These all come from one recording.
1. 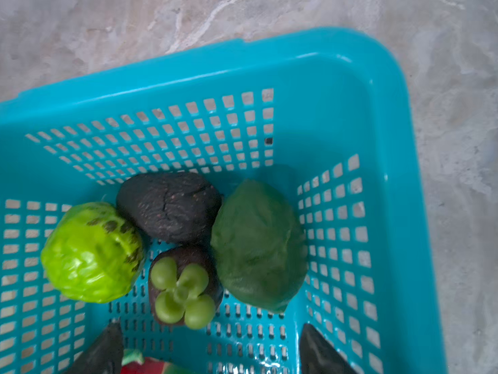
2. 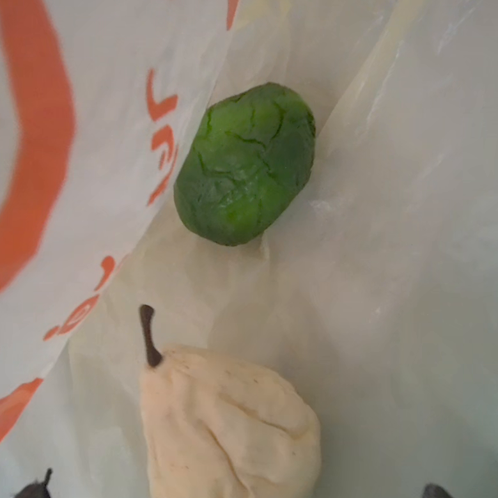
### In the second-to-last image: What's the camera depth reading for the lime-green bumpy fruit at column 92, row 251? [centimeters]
16.0 cm

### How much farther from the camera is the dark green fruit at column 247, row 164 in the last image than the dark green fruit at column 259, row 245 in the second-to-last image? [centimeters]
6.1 cm

